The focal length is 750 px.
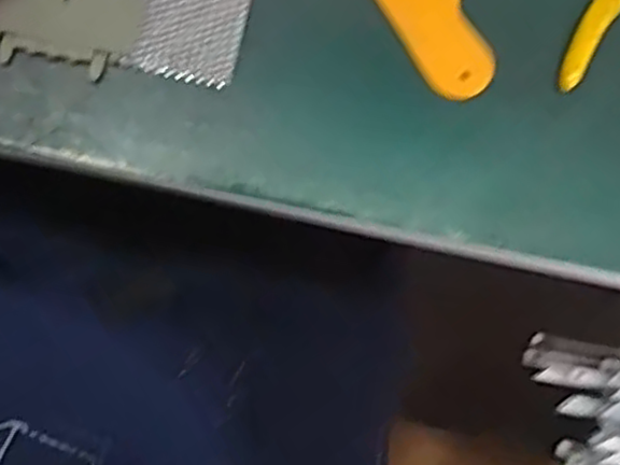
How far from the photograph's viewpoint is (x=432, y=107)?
1.405 feet

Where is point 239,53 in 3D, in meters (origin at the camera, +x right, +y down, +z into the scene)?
(-0.040, -0.102, 0.414)

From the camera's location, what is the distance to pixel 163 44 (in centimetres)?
40.6

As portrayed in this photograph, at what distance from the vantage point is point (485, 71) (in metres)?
0.42

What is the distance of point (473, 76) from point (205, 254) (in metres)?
0.21

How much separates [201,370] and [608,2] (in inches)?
12.21

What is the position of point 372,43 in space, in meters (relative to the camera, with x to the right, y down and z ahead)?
(0.035, -0.108, 0.421)

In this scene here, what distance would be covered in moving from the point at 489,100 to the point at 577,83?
0.160 feet

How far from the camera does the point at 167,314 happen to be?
18.08 inches

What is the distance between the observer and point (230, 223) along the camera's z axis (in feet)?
1.68

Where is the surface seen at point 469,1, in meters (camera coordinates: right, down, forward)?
(0.092, -0.135, 0.432)

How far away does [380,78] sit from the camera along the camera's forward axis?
1.389 feet

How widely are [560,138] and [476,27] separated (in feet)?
0.26

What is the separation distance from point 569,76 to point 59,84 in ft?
0.93

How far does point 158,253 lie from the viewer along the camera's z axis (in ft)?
1.61

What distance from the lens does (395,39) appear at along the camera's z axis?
1.384 feet

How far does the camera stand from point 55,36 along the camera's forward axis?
1.307 feet

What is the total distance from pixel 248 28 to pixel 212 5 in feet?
0.08
